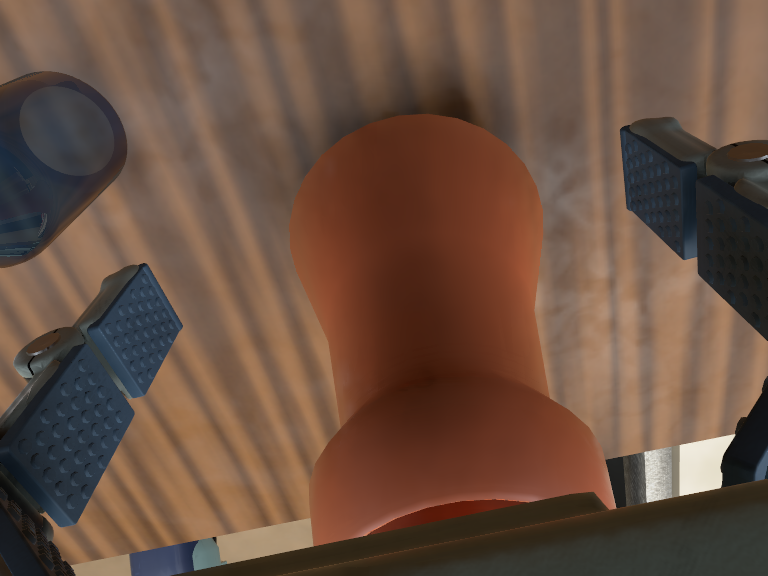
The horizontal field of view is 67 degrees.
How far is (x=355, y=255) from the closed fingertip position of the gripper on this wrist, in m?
0.07

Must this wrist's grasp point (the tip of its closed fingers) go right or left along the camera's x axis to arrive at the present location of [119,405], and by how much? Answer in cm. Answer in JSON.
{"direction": "left", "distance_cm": 6.5}

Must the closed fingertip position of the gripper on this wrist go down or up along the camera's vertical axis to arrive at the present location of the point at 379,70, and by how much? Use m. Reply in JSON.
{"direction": "up", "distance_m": 0.105}

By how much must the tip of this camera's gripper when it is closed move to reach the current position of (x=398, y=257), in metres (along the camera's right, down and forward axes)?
(0.006, 0.004, 0.051)

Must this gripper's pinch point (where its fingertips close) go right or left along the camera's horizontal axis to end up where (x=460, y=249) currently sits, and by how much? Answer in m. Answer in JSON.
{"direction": "right", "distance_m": 0.030}

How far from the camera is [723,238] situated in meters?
0.12

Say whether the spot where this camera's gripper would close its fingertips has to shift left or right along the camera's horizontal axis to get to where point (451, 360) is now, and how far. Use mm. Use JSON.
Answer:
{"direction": "right", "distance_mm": 21}

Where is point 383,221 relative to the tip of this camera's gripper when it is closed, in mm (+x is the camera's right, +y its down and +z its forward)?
(0, -12, 69)

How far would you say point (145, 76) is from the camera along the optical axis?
319mm

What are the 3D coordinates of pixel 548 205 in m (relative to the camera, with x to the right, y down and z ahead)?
(0.104, -0.052, 0.366)

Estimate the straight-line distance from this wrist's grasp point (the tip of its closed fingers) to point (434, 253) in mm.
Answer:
53

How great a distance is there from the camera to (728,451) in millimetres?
66

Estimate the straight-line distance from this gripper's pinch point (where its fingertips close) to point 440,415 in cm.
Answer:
5.5

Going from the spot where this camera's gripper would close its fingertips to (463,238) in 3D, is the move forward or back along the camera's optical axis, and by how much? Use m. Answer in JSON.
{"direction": "forward", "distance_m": 0.059}

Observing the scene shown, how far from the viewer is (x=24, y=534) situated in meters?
0.09

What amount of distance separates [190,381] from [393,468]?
1.081 ft

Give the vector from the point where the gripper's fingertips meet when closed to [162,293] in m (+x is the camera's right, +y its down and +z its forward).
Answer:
(-0.067, 0.017, 0.006)

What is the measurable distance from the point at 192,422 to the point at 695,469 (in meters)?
0.54

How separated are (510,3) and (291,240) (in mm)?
170

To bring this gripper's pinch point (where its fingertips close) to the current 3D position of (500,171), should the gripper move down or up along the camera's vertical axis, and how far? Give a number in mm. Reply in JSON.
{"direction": "up", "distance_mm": 39}
